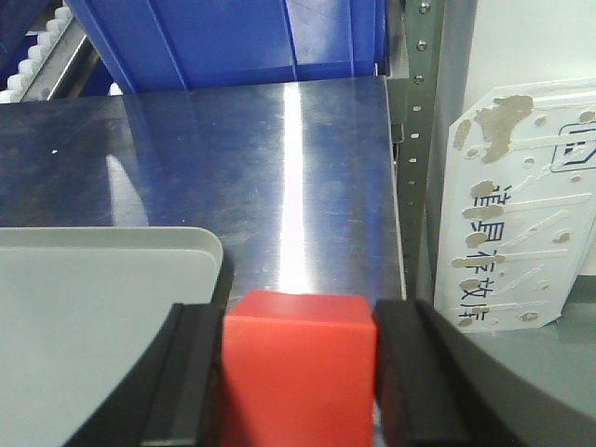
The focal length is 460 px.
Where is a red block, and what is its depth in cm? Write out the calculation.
Position in the image: (299, 351)
Edge pixels: (222, 369), (373, 370)
Apparent size = √((373 − 222)² + (370 − 369)²) = 151 px
True size ≈ 3.2 cm
Distance = focal length × true size / apparent size = 460 × 3.2 / 151 = 9.7 cm
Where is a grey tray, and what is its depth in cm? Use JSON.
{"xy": [88, 293], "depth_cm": 34.3}
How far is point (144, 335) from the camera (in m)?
0.311
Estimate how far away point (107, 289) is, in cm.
34.2
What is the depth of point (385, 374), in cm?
9.6
